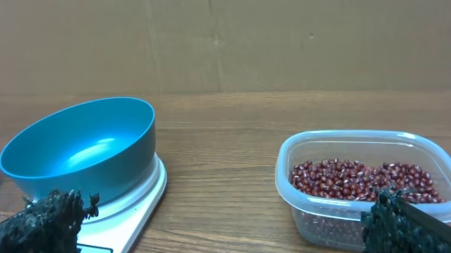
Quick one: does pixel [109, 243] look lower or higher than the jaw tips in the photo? lower
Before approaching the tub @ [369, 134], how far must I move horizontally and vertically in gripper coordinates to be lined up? right: 15.4 cm, then down: 9.8 cm
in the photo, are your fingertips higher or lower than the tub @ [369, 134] lower
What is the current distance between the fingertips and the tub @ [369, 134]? 27.9 cm
